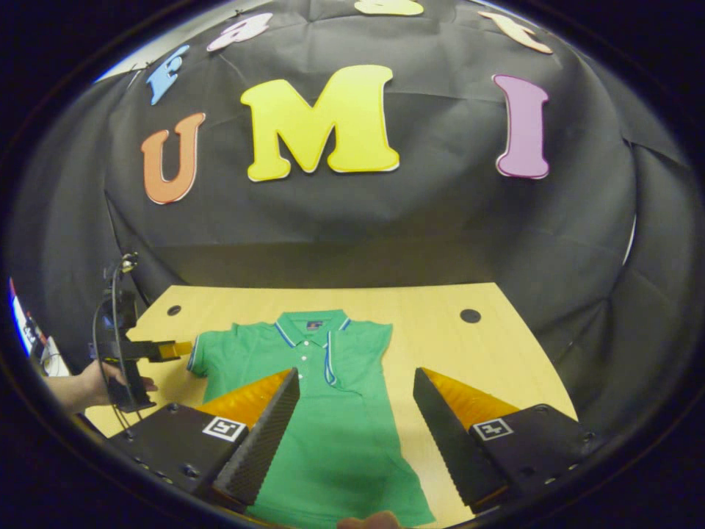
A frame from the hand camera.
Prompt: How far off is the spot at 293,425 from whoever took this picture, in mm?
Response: The spot at 293,425 sits about 286 millimetres away.

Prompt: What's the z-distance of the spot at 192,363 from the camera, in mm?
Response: It's roughly 386 millimetres from the lens.

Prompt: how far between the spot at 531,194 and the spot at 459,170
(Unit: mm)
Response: That's roughly 198 millimetres.

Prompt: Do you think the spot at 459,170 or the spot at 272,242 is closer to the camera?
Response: The spot at 459,170 is nearer the lens.

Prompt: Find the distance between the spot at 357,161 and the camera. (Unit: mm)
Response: 442 millimetres, roughly.

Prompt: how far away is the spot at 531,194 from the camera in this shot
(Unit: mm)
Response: Looks like 409 millimetres.

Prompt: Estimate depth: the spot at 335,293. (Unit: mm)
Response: Roughly 653 millimetres.

